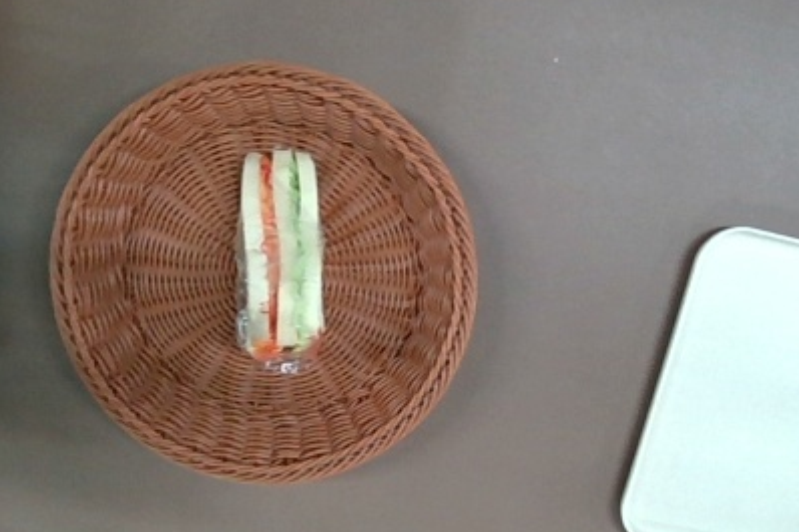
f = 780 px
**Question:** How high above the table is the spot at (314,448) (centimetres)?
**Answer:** 4.0 centimeters

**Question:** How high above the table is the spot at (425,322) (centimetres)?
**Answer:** 2.9 centimeters

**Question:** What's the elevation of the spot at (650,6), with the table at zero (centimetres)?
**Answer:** 0.0 centimeters

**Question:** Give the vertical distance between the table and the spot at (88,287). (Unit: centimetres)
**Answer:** 3.3 centimeters

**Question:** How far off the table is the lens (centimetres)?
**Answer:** 58.6 centimeters

